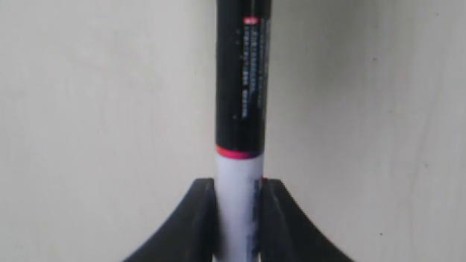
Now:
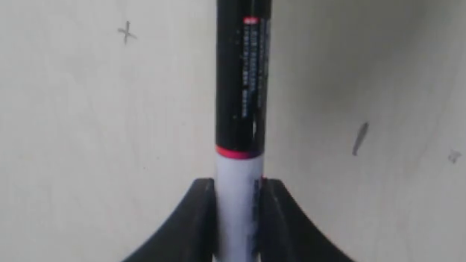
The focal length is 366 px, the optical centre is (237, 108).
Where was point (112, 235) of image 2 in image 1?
[94, 21]
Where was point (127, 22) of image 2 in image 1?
out of view
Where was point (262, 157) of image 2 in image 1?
moved
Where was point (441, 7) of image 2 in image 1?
out of view
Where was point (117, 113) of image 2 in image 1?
out of view
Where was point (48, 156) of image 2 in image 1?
out of view
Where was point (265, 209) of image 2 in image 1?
on the gripper
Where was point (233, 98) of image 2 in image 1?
moved
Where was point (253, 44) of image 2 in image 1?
moved
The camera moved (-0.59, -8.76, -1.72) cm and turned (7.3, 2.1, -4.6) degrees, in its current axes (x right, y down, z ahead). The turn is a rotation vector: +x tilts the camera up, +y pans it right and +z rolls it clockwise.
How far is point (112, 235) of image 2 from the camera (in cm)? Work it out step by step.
Same point in image 1: (94, 21)
Lens distortion: small
Corrected for the turn = (94, 21) rotated by (-7.3, -2.1, 4.6) degrees = (87, 57)
Parallax in y = 57 - 235 = -178 px
Pixels from centre = 57 - 108 = -51 px
Depth = (focal length * move down - pixels from centre * move ahead) / parallax = (366 * (-8.76) - (-51) * (-1.72)) / (-178) = (-3206.16 - 87.72) / (-178) = -3293.88 / (-178) = 18.5 cm
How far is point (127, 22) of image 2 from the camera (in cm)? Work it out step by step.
Same point in image 1: out of view, so can't triangulate
Depth ≈ 15.5 cm
